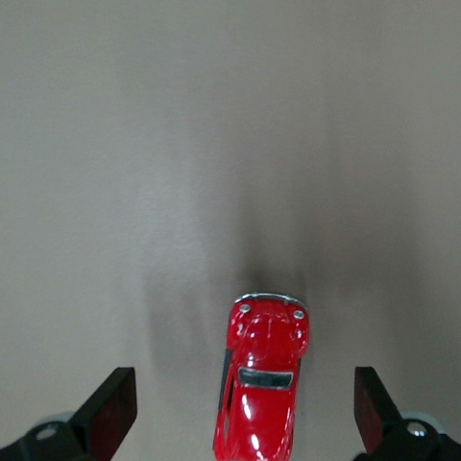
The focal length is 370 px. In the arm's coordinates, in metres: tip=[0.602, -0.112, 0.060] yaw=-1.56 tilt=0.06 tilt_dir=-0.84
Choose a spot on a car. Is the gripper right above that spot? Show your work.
Car: at (267, 341)
Where the gripper would land: (246, 355)
Error right in the picture ≈ 0.011 m
Error up in the picture ≈ 0.007 m
Picture right, in the arm's axes = (cos(yaw), sin(yaw)) = (cos(-1.56), sin(-1.56)) = (0.011, -1.000)
Picture up, in the arm's axes = (-sin(yaw), cos(yaw)) = (1.000, 0.011)
Move = error right · picture right + error up · picture up = 0.011 · (0.011, -1.000) + 0.007 · (1.000, 0.011) = (0.007, -0.011) m
New position = tip + move = (0.602, -0.112) + (0.007, -0.011) = (0.609, -0.123) m
Distance to move = √(0.007² + (-0.011)²) = 0.013 m
Lined up (within 0.02 m)? 0.013 < 0.02, so yes
